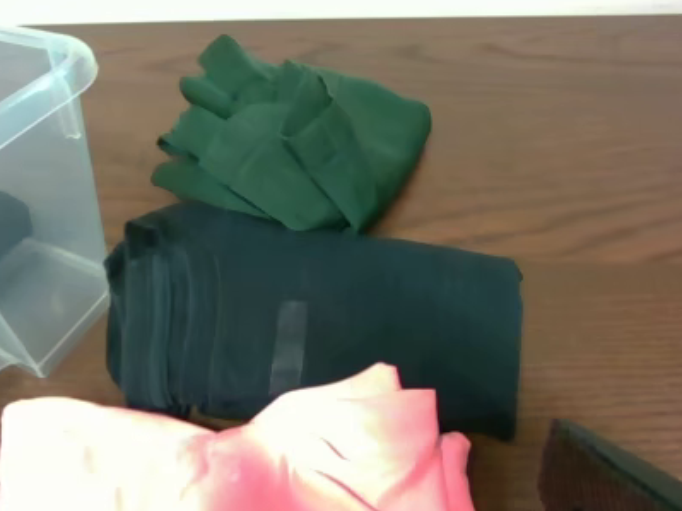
1. Please compare the point at column 375, row 402 and the point at column 190, row 161 and say which is nearer to the camera.
point at column 375, row 402
2. Let me know whether the point at column 458, row 199 is farther from the camera than 0.2m. Answer yes or no.
Yes.
3. Which sits further from the lens, the point at column 458, row 202 or the point at column 617, row 330?
point at column 458, row 202
